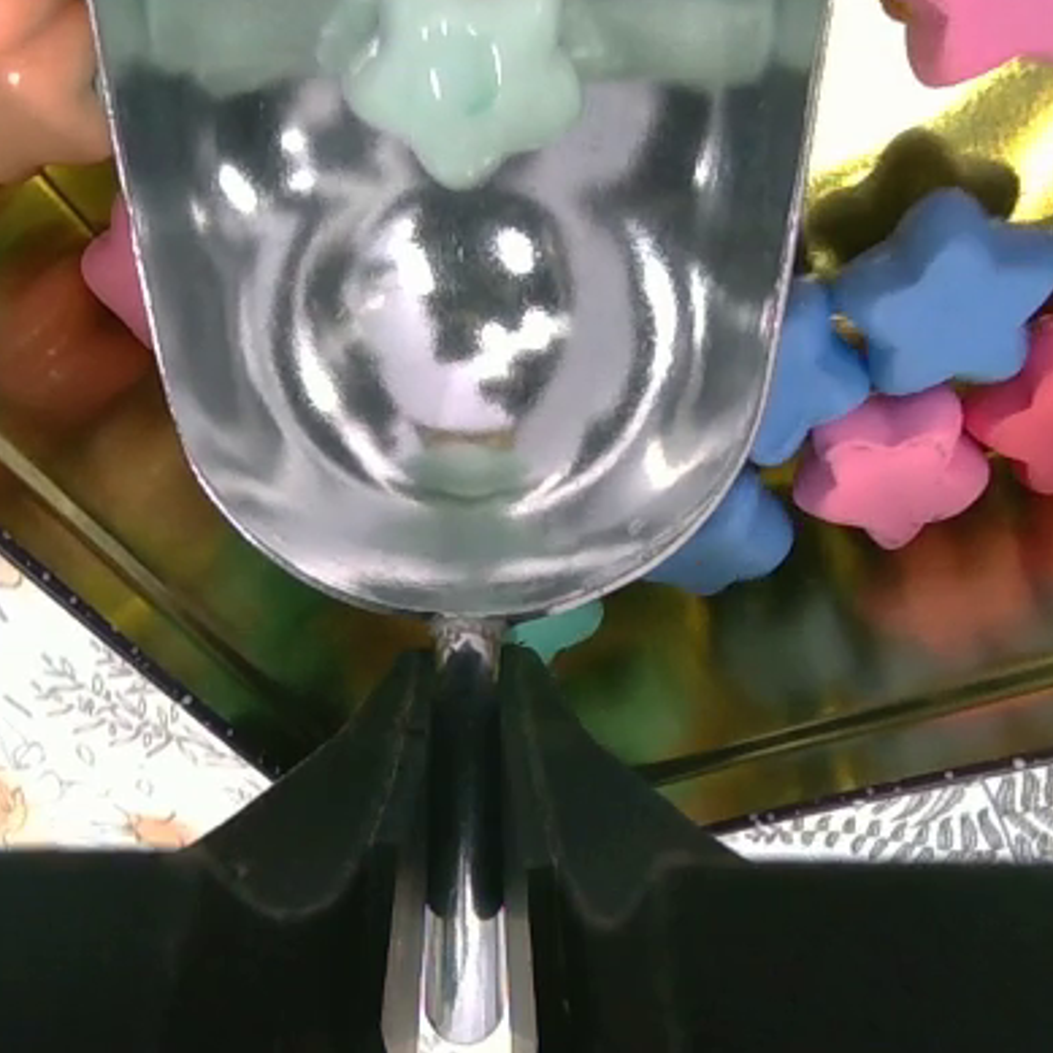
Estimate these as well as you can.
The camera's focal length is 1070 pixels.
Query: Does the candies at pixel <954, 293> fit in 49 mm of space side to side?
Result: Yes
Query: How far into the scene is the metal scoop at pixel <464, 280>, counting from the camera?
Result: 106 mm
